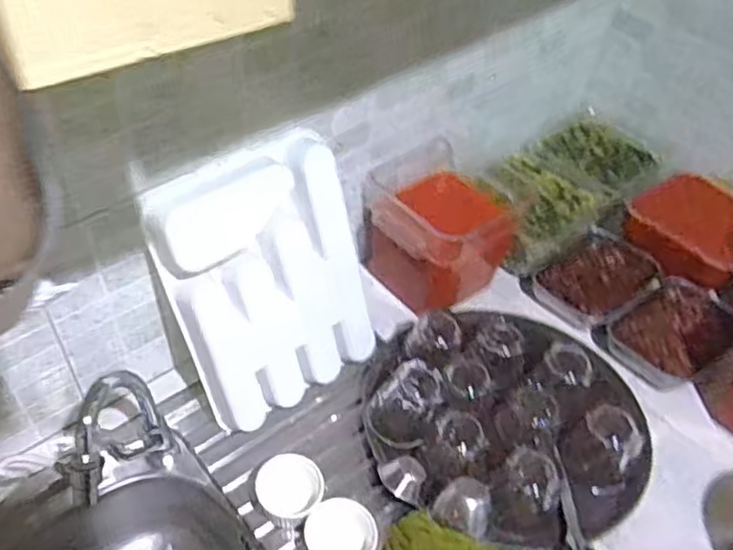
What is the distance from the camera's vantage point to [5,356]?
65.8cm

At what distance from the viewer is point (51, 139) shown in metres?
0.564

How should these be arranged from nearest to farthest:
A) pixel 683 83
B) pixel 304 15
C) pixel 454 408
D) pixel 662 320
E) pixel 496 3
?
pixel 304 15
pixel 454 408
pixel 496 3
pixel 662 320
pixel 683 83

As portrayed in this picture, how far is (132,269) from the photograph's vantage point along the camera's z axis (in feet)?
2.363

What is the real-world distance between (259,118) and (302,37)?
3.71 inches

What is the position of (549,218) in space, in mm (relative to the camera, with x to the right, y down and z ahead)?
(268, -82, 1041)

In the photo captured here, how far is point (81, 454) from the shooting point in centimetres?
54.4

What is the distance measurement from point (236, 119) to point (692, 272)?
28.54 inches

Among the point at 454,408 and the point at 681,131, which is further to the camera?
the point at 681,131

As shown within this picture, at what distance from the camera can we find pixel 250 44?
0.660m

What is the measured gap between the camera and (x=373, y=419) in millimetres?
836

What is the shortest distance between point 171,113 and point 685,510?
2.374 feet

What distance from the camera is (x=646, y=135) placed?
119.3 centimetres

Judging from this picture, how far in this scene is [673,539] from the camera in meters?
0.778

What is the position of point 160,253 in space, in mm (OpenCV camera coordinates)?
(-224, -23, 692)

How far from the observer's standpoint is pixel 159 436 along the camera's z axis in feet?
2.460

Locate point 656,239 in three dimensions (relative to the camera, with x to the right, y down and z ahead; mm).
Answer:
(436, -51, 1080)

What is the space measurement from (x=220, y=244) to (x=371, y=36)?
0.981 ft

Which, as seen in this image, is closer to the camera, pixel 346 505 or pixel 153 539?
pixel 346 505

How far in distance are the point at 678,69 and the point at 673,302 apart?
36.1 centimetres

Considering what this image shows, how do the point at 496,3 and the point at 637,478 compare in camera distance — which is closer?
the point at 637,478

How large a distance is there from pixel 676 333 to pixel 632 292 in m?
0.081

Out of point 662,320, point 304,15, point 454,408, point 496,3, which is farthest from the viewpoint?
point 662,320
